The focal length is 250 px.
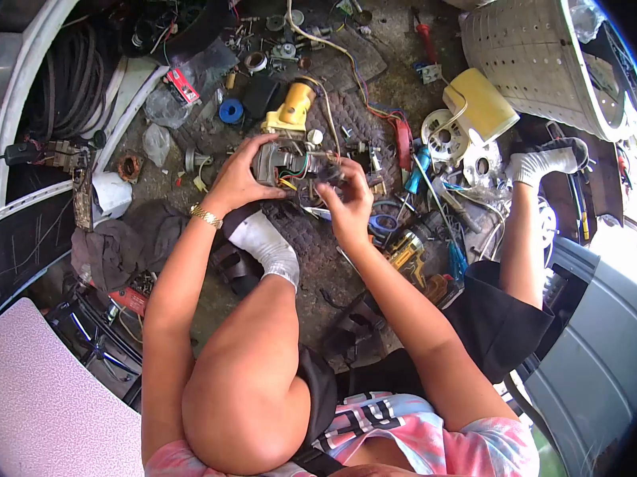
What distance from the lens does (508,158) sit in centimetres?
48.1

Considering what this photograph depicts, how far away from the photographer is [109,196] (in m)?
0.419

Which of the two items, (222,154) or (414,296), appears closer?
(414,296)

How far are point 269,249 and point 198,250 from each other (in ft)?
0.549

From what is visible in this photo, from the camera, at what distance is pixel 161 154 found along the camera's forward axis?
474 mm

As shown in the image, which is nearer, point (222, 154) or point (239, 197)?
point (239, 197)

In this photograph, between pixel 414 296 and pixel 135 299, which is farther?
pixel 135 299

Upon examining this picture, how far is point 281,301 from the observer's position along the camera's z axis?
346 millimetres

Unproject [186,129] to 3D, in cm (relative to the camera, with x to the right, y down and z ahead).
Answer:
(-30.3, -25.6, 47.1)

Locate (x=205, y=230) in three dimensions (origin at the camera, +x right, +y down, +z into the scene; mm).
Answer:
(-168, -12, 342)

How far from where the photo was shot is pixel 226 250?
0.526 meters

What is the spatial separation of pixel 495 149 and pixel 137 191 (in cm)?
95.0

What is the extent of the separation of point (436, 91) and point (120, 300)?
978 millimetres

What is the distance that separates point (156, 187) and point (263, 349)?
53.5 centimetres

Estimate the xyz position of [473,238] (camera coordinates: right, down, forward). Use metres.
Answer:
(0.421, 0.000, 0.569)

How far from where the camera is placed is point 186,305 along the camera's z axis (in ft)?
0.989

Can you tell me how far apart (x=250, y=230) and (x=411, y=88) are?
1.531ft

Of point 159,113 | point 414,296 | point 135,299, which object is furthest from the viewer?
point 135,299

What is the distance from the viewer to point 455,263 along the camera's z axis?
0.573 m

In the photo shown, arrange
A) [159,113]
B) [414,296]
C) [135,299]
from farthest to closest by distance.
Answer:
1. [135,299]
2. [159,113]
3. [414,296]

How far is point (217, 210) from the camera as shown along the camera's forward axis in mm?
362

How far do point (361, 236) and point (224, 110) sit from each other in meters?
0.376

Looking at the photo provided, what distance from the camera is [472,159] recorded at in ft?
1.568
